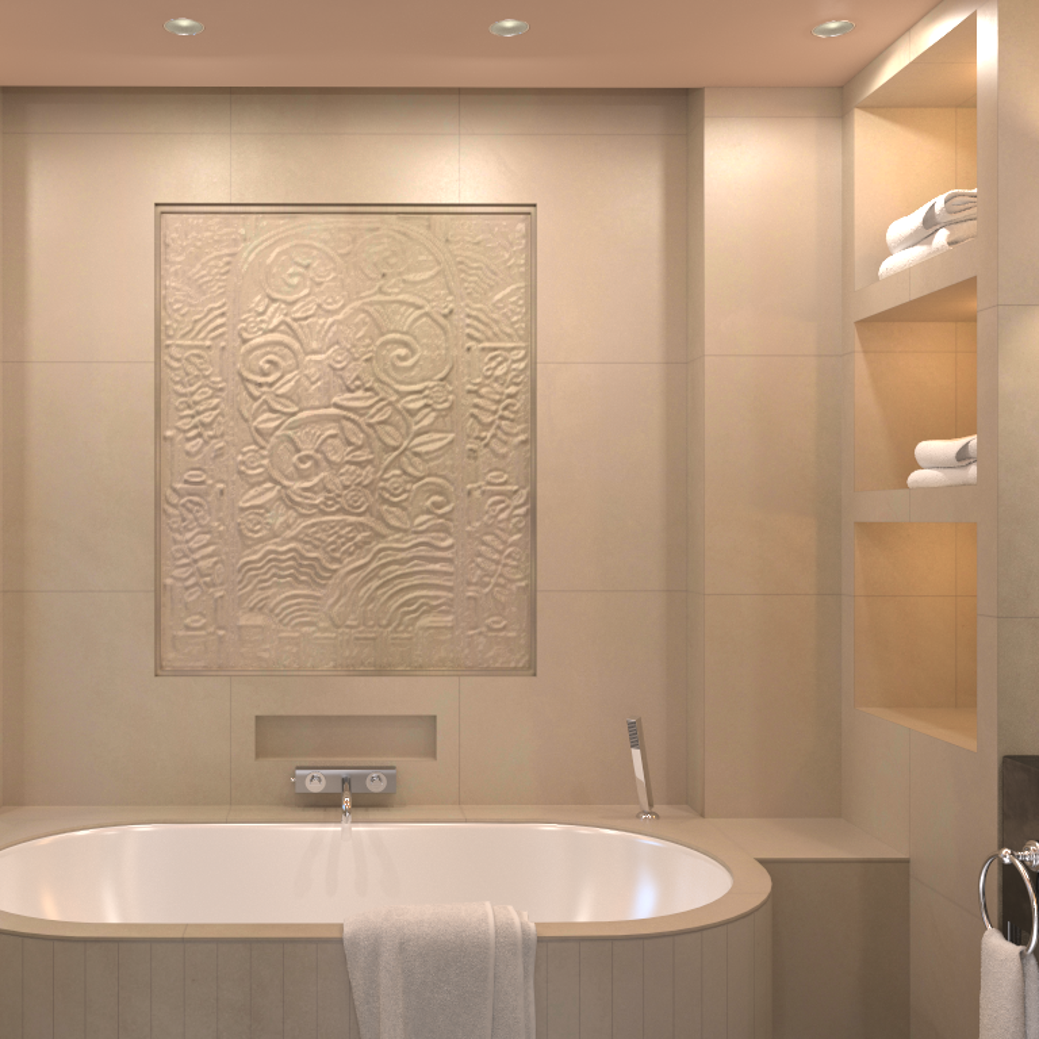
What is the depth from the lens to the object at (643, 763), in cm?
320.0
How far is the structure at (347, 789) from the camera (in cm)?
323.1
